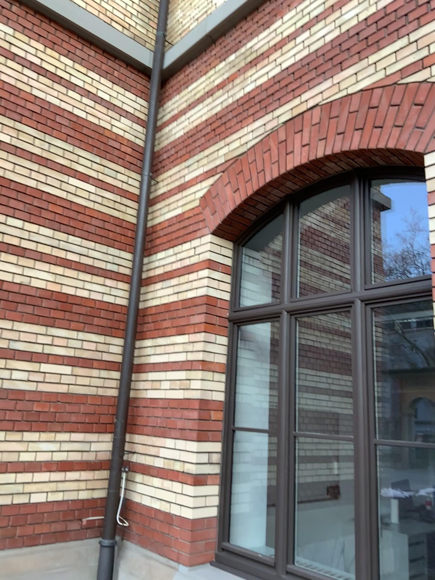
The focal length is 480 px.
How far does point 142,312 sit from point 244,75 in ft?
6.85

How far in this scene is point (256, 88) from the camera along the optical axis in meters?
3.67

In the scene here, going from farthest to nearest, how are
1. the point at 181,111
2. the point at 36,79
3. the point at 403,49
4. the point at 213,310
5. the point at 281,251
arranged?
the point at 181,111 > the point at 36,79 > the point at 213,310 > the point at 281,251 > the point at 403,49

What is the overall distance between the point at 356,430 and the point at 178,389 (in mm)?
1417

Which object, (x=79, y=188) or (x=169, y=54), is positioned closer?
(x=79, y=188)

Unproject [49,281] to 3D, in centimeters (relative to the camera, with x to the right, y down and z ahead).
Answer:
(-132, -2, 381)

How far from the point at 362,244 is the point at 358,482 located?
53.8 inches

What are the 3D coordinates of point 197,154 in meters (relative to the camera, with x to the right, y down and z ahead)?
(-0.17, -1.10, 4.10)

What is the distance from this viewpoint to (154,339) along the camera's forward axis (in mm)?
3910

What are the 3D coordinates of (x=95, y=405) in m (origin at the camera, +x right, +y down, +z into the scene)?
(-0.97, 0.97, 3.85)

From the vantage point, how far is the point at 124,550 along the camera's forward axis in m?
3.60

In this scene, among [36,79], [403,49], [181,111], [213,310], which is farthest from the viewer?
[181,111]

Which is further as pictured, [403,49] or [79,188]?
[79,188]

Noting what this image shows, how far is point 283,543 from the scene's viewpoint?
3041mm

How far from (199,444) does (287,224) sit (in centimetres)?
167

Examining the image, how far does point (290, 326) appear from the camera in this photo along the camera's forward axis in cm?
325

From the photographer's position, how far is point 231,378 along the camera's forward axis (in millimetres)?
3678

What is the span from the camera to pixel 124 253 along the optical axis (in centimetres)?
425

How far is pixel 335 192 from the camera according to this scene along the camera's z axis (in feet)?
11.1

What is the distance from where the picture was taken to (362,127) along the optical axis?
2814 millimetres

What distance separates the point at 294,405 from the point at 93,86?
324 cm

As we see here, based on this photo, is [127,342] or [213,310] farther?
[127,342]

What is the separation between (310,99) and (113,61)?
2226 millimetres
